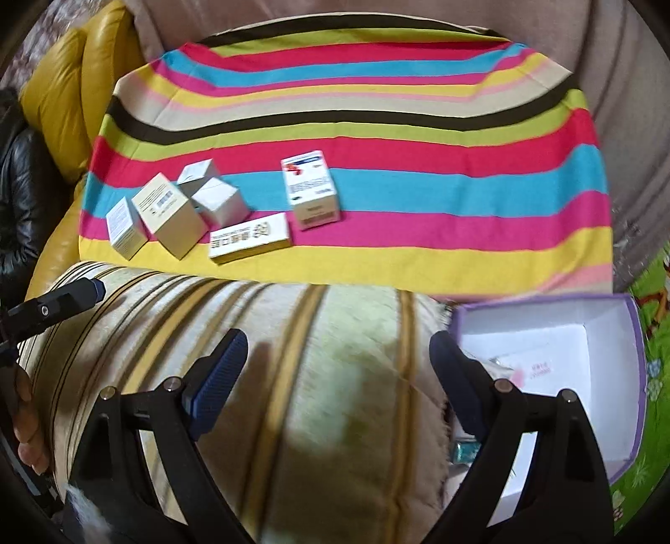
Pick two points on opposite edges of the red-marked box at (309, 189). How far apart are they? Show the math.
Physical size ≈ 4.3 cm
Opposite edges: (287, 196), (334, 183)
Size in the image = √((334 - 287)² + (196 - 183)²) = 49 px
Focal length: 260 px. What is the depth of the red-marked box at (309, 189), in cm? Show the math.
Depth = focal length · physical size / size in the image = 260 · 4.3 / 49 = 22.8 cm
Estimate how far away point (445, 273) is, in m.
0.214
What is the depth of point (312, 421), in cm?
10.2
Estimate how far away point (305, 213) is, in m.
0.225
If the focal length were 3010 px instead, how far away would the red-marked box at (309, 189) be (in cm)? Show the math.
Depth = focal length · physical size / size in the image = 3010 · 4.3 / 49 = 264.1 cm
